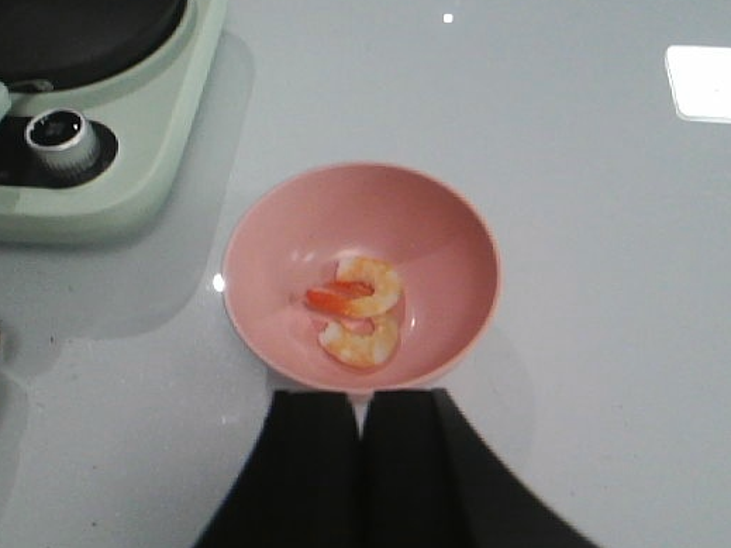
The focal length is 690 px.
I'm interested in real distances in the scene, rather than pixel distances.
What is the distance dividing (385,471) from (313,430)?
12 millimetres

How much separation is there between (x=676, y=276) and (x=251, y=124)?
281mm

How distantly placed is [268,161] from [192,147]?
5.3 cm

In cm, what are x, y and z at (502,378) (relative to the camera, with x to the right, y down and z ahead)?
(7.1, 5.4, 36.4)

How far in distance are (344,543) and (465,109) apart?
425mm

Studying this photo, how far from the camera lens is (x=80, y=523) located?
32.7 cm

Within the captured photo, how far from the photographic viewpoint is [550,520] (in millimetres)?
80

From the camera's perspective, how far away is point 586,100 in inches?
18.68

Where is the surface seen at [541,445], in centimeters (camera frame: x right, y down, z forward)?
(8.6, 8.4, 34.5)

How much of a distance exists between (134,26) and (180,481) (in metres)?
0.281

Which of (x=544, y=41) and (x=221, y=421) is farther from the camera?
(x=544, y=41)

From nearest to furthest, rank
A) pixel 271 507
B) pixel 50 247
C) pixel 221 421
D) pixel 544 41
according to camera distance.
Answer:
pixel 271 507 < pixel 221 421 < pixel 50 247 < pixel 544 41

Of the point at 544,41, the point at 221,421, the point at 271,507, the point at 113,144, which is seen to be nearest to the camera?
the point at 271,507

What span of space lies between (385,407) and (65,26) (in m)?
0.419

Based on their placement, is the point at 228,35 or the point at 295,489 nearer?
the point at 295,489

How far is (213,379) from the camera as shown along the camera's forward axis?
1.200ft

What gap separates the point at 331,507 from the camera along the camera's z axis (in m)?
0.083

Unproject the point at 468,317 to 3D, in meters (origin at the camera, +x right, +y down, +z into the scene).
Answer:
(0.050, 0.021, 0.342)

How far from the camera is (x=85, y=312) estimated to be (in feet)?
1.276

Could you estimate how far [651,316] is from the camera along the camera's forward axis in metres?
0.384

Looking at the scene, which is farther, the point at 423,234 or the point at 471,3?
the point at 471,3

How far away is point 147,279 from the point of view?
0.400 m

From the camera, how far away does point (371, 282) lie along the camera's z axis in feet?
1.244
